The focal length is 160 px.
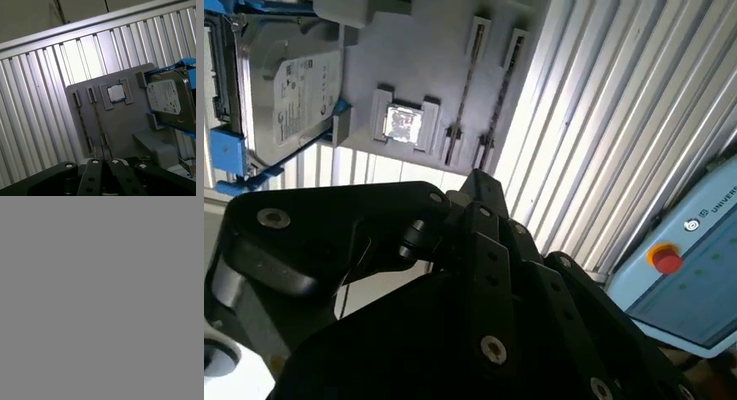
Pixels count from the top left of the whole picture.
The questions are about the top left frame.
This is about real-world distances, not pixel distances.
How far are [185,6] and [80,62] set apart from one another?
27.1 cm

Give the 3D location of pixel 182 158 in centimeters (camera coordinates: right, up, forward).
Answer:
(20.1, -14.5, 39.1)

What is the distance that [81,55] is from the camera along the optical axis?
1.199 feet

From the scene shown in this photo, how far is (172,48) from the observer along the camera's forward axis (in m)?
0.379

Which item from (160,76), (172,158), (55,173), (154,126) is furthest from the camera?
(154,126)

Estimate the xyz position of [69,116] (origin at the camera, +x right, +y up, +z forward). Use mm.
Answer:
(-66, -42, 367)

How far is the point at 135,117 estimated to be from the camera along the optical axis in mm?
369

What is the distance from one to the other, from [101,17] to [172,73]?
208mm

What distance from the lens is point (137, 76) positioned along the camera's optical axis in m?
0.354

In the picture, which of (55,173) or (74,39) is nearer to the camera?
(55,173)

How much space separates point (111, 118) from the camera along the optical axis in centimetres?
36.5

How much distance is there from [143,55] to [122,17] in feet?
0.330

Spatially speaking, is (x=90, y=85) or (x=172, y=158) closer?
(x=172, y=158)

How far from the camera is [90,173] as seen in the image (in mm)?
92

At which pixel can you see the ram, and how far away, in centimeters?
[97,118], 36.2 centimeters

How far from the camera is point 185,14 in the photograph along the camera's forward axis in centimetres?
37.8

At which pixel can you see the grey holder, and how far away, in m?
(122, 122), 0.368 m

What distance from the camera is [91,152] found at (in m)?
0.348

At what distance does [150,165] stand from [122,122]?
263mm
